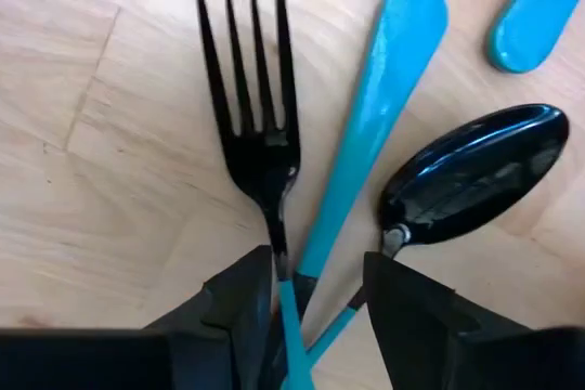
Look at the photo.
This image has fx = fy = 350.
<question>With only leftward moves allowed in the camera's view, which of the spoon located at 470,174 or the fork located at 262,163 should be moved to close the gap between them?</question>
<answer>the spoon</answer>
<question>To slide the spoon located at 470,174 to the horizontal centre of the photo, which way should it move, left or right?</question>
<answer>left</answer>
